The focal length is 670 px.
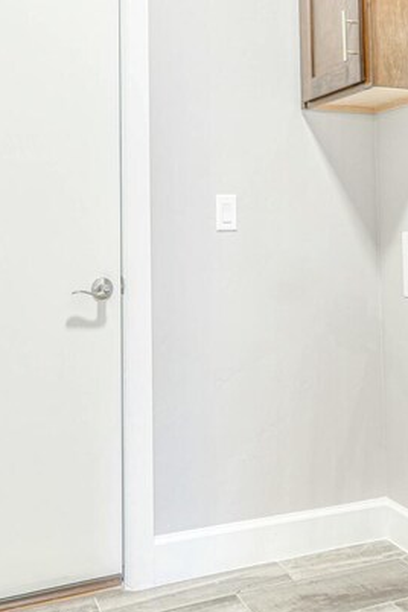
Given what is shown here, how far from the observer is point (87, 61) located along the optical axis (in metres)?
2.03

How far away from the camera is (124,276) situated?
2.13m

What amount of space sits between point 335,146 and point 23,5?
119 cm

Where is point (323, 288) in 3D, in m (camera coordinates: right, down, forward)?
(0.43, -0.08, 2.43)

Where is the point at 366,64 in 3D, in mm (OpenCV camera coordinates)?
(501, -749, 1981)

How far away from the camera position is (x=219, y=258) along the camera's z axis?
2263 mm

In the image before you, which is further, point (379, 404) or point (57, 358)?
point (379, 404)

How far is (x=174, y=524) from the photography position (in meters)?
2.28

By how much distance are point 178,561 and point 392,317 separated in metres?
1.10

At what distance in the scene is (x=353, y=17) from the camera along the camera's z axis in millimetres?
2001

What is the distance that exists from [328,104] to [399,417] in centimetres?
114

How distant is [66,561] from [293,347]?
992mm

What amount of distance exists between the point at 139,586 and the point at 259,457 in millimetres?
551

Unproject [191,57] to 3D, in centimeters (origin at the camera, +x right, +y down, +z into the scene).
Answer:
(-4, -84, 215)

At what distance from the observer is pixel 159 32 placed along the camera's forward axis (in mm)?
2099

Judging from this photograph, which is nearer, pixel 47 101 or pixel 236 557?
pixel 47 101

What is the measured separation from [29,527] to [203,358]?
730 millimetres

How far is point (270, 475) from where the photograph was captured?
241 centimetres

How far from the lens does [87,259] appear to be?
2.10 metres

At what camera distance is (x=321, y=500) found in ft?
8.18
